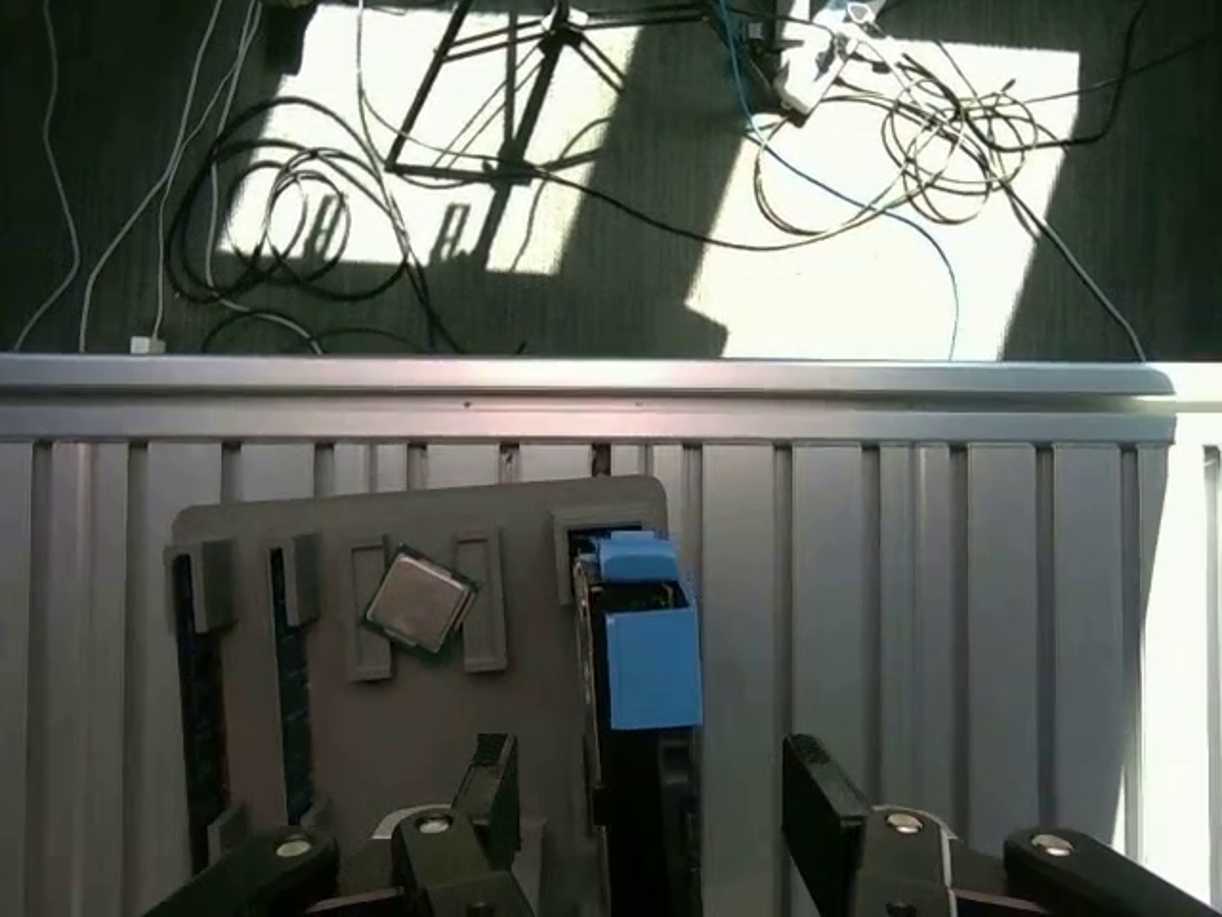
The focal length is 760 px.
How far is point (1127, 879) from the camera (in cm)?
9.1
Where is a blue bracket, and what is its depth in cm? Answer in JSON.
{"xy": [653, 660], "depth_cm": 16.8}
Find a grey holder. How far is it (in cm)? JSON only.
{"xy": [249, 543], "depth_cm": 31.4}
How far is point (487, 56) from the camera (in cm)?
117.5
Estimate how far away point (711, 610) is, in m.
0.33
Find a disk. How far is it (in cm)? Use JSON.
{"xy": [615, 767], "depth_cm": 17.1}
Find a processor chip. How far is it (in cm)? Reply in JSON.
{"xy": [419, 604], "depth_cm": 30.5}
